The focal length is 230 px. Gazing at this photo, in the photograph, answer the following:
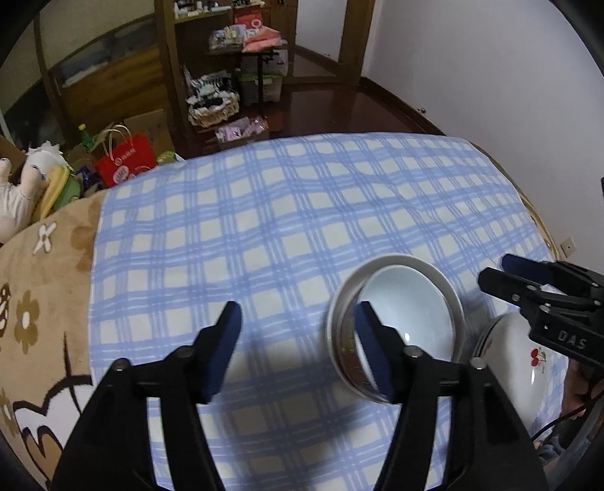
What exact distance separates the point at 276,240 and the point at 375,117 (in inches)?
62.59

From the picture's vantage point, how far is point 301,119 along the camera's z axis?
1.284 metres

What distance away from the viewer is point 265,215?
0.292 meters

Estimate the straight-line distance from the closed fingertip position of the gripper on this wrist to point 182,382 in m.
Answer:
0.084

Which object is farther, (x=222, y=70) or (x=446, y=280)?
(x=222, y=70)

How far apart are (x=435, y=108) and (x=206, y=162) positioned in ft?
5.239

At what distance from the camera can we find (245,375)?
0.633 ft

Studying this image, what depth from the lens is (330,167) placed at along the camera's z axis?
1.116 feet

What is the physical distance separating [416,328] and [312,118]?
4.697 ft

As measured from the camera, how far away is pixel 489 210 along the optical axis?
12.68 inches

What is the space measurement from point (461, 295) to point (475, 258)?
2.63 inches

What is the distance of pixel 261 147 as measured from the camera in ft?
1.172

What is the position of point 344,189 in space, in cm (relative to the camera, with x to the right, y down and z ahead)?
(6.4, -8.1, 31.8)

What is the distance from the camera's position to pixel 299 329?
8.69 inches

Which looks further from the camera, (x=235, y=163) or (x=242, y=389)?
(x=235, y=163)

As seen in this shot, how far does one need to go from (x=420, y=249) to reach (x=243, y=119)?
1.032 metres

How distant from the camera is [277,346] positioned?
211 millimetres

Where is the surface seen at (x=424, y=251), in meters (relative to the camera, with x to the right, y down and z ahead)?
(0.161, 0.007, 0.269)

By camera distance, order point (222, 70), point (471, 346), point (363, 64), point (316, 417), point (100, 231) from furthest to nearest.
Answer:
point (363, 64) → point (222, 70) → point (100, 231) → point (471, 346) → point (316, 417)

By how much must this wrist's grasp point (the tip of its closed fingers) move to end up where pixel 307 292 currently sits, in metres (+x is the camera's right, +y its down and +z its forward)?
(0.009, 0.014, 0.112)

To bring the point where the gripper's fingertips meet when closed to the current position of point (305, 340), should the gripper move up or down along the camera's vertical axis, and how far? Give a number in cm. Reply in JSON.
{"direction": "down", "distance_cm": 5.7}

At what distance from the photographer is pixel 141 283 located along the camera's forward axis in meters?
0.226

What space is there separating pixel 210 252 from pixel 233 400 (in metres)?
0.171

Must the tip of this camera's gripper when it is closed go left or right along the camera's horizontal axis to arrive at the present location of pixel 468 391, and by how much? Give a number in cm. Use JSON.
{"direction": "right", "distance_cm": 5.6}

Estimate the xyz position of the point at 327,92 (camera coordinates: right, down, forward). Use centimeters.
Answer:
(23.4, -125.2, 158.8)

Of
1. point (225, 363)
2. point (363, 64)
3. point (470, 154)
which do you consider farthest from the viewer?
point (363, 64)
